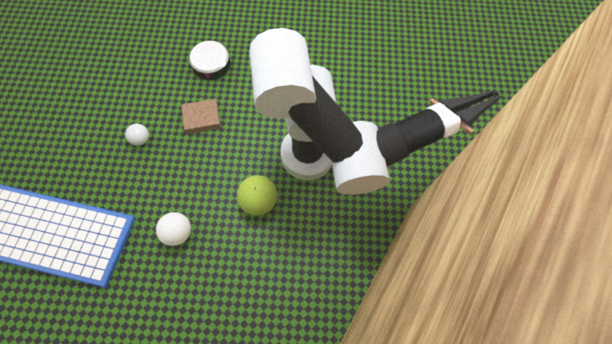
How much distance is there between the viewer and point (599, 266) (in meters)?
0.181

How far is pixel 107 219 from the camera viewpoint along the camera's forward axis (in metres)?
0.695

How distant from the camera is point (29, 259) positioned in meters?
0.665

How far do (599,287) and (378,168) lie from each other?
0.370m

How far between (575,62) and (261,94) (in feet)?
1.048

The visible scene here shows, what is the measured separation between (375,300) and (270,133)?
15.90 inches

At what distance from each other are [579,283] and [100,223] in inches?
28.46

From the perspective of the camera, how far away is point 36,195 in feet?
2.335

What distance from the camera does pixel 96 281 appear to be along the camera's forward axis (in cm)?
65.6

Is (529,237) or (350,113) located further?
(350,113)

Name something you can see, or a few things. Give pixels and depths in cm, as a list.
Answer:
- can (210, 60): 81.0 cm
- box (201, 116): 77.5 cm
- ball (137, 134): 73.6 cm

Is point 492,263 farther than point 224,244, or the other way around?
point 224,244

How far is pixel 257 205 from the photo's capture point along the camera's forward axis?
66.8cm

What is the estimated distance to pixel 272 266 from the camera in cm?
68.5

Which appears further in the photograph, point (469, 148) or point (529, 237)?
point (469, 148)

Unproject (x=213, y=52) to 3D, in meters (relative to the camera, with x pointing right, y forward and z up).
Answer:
(-0.199, 0.819, 0.257)

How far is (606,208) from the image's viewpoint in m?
0.192

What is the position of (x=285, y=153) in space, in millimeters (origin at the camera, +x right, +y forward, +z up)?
(-40, 732, 35)
